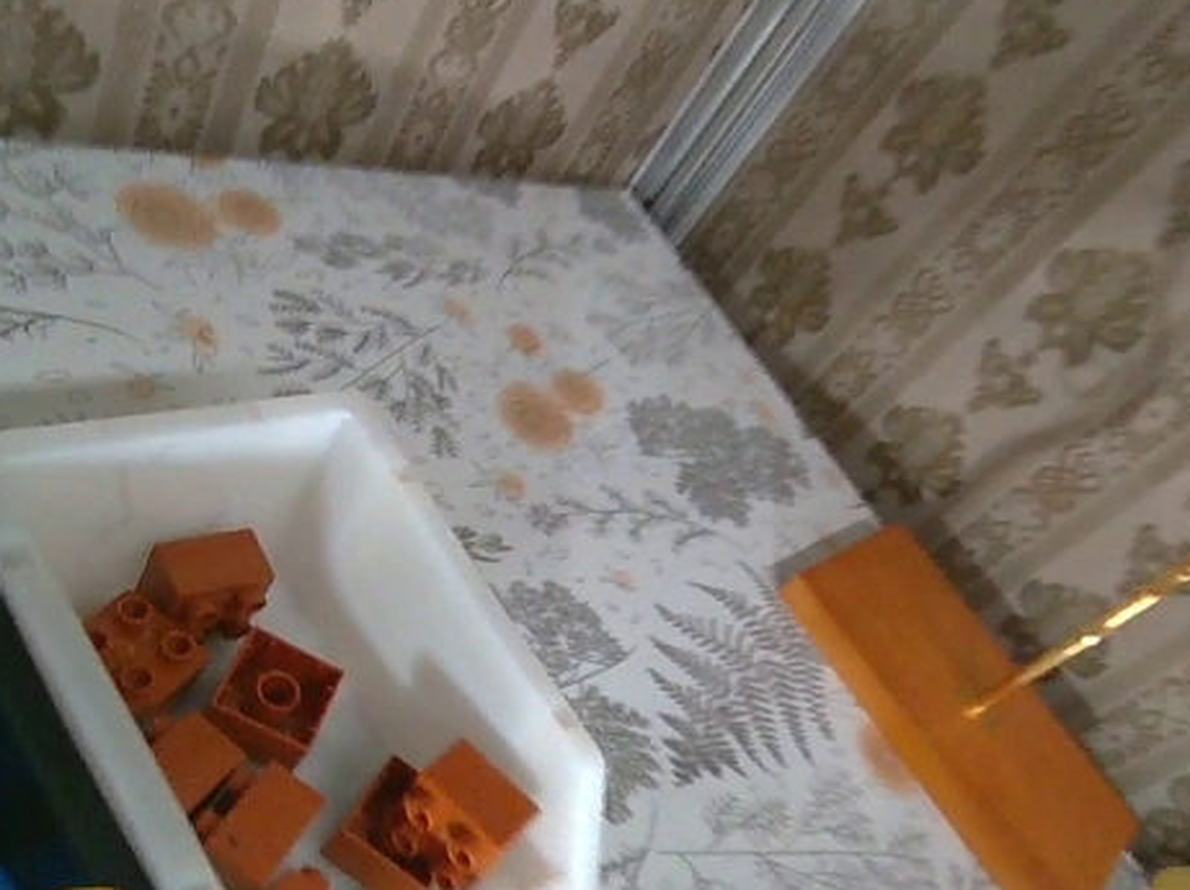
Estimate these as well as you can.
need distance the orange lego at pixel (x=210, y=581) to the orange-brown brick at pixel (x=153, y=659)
1.1 inches.
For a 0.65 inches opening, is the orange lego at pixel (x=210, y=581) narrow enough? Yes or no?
No.
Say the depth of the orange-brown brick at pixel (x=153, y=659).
11.4 inches.
